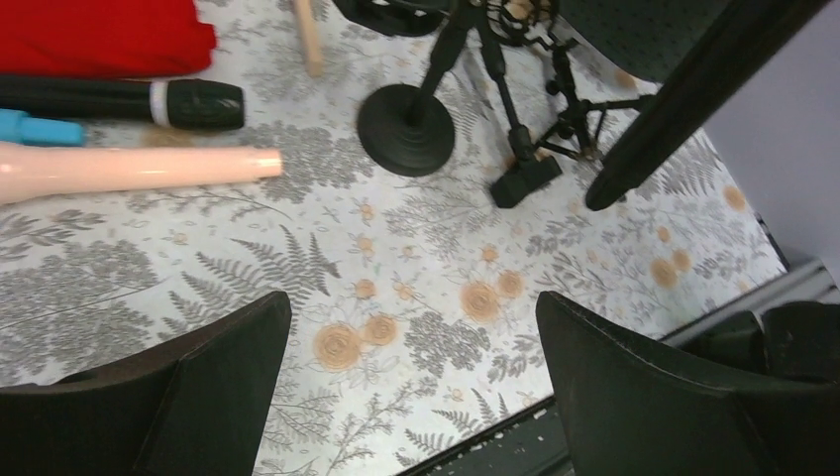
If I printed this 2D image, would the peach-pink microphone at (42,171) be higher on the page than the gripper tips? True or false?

True.

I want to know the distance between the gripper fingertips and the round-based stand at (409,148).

31.0 cm.

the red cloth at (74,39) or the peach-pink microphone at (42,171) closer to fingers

The peach-pink microphone.

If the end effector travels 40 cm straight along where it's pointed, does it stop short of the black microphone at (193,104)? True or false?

False.

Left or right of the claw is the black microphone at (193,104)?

Left.

